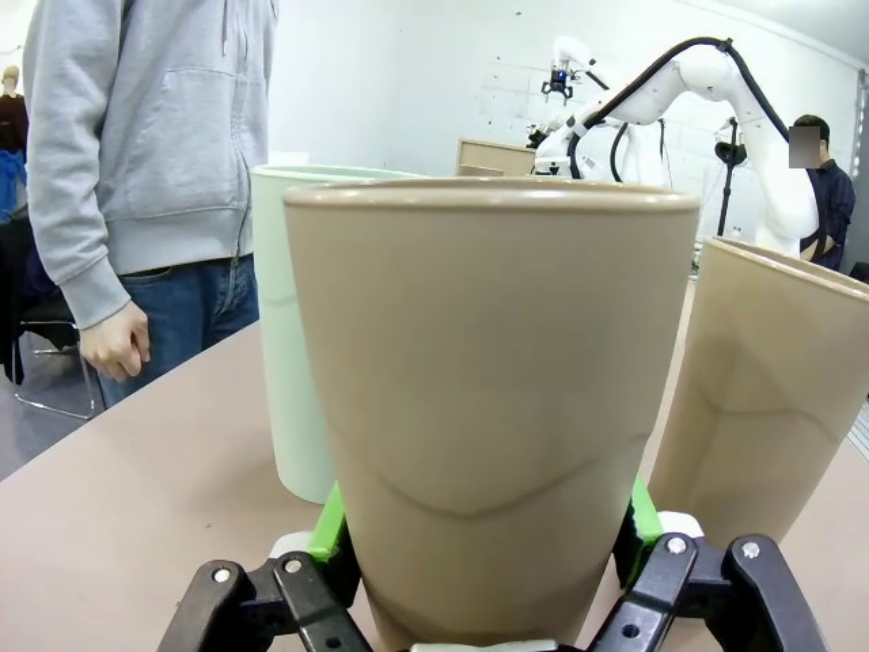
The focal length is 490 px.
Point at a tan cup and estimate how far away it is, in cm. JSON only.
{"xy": [490, 408], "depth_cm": 6.8}
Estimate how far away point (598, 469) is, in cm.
7.7
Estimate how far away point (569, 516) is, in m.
0.08
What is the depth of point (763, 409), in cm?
13.9
